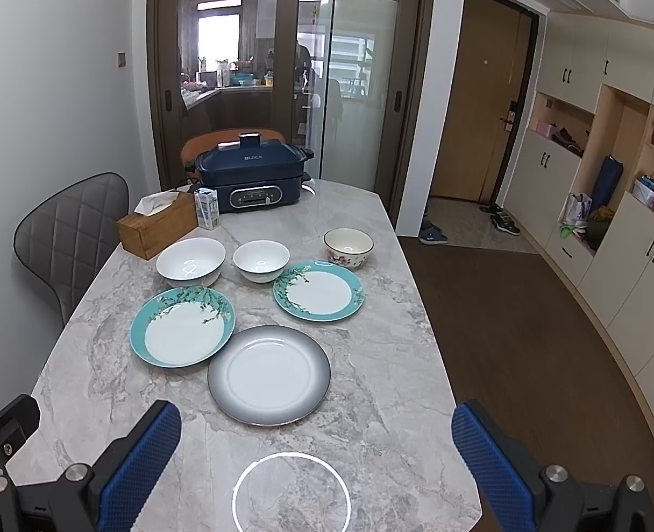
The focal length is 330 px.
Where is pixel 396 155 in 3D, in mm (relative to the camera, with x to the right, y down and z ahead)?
(474, -769, 2159)

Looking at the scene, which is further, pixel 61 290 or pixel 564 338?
pixel 564 338

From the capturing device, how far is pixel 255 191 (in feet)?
3.068

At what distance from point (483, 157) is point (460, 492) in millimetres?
3544

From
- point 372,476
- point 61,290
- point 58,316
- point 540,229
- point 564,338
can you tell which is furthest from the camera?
point 540,229

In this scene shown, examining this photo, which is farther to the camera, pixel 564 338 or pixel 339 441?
pixel 564 338

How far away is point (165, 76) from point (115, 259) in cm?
145.3

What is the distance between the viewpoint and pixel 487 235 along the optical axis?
9.248ft

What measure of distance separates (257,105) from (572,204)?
2.680 m

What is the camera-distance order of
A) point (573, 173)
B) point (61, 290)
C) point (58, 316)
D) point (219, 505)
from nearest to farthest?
point (219, 505), point (61, 290), point (58, 316), point (573, 173)

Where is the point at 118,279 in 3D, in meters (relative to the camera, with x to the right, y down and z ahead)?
(-0.509, 0.018, 0.693)

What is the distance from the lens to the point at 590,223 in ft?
7.150

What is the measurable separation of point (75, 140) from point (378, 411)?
5.017ft

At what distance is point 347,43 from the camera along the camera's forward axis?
1764mm

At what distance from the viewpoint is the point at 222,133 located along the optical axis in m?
1.303

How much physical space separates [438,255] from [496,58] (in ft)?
7.307

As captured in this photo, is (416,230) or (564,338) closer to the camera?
(564,338)

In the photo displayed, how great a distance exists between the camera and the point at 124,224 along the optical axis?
2.402ft

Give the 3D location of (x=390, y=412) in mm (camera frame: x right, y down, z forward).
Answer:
(104, 232, 484)

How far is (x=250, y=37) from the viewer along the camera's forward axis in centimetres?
160.1

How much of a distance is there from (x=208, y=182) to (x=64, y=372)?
0.628m

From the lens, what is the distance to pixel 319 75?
186.8 cm

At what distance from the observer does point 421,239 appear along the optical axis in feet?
8.338
